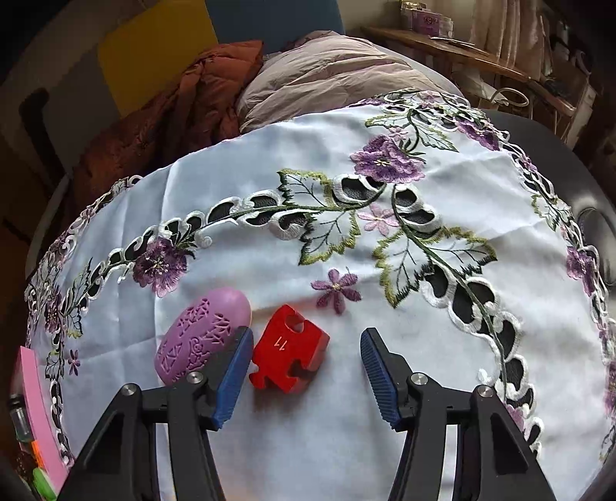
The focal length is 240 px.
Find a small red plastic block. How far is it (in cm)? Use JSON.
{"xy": [281, 345], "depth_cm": 11.9}
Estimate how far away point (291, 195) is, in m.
0.178
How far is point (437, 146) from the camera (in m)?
0.184
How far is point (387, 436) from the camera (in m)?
0.100
